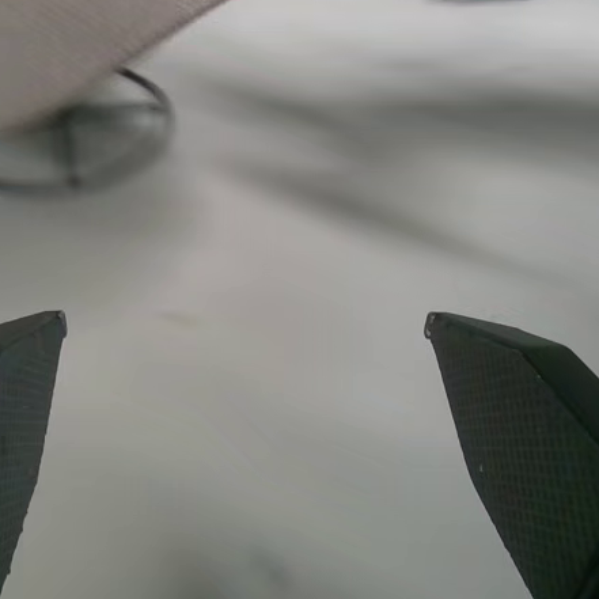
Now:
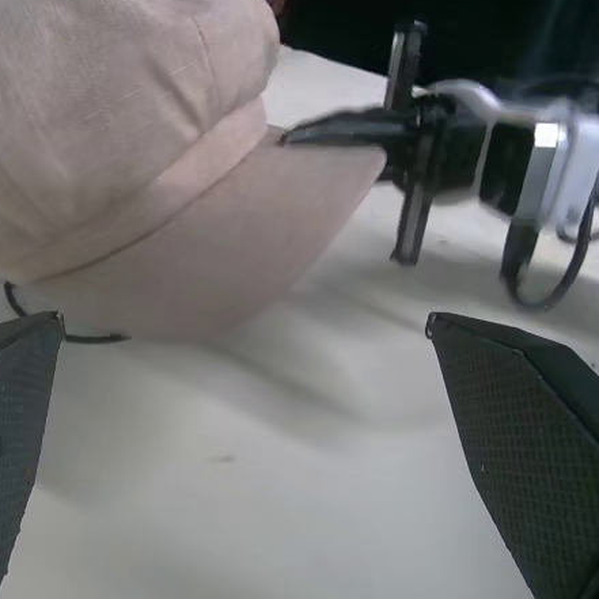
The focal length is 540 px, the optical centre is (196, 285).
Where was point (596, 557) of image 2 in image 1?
on the gripper
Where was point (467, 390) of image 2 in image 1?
on the gripper
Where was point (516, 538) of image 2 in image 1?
on the gripper
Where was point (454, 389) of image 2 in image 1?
on the gripper
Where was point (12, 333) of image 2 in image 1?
on the gripper
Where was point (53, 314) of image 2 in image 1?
on the gripper
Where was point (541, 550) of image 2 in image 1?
on the gripper
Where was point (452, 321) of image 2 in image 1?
on the gripper
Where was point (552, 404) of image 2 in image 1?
on the gripper
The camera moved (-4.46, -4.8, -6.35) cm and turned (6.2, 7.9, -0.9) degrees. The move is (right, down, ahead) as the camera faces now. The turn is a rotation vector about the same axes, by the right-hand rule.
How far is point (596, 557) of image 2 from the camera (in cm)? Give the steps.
In image 1: it moves with the camera, so can't triangulate
Depth ≈ 6.1 cm
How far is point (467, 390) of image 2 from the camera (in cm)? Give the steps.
In image 1: it moves with the camera, so can't triangulate
Depth ≈ 8.8 cm
